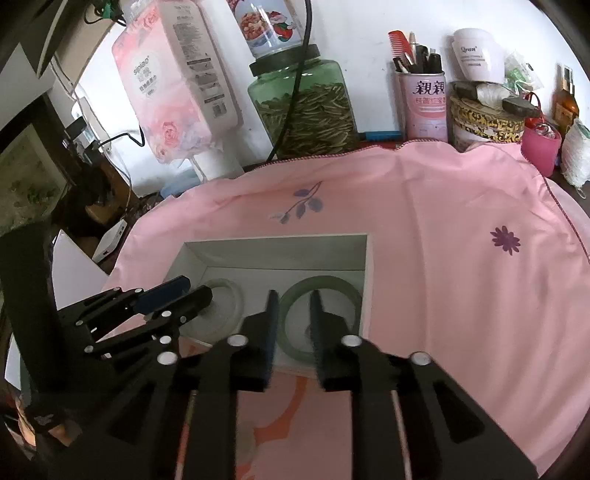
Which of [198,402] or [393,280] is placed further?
[393,280]

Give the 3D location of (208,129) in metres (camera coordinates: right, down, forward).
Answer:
(-0.109, -0.144, 0.250)

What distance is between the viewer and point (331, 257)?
6.92 inches

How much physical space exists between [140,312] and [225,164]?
25.5 cm

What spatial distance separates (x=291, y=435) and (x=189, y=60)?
1.294 feet

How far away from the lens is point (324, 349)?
7.3 centimetres

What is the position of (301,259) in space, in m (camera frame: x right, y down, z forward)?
(0.007, 0.015, 0.189)

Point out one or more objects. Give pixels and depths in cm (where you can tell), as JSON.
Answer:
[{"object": "pale bangle", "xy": [231, 291]}, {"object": "white board", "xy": [70, 266]}, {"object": "box", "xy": [280, 245], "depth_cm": 18.2}]

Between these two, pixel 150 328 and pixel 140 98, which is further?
pixel 140 98

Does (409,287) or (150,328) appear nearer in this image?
(150,328)

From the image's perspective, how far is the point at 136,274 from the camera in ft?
0.979

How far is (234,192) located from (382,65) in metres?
0.267

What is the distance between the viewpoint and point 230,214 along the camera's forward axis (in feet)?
0.942

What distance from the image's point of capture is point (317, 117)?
223 millimetres

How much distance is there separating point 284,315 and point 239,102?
324 mm

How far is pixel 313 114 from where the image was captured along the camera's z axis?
22.0 centimetres

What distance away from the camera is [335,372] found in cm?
6.4

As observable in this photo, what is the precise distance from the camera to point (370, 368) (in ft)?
0.199
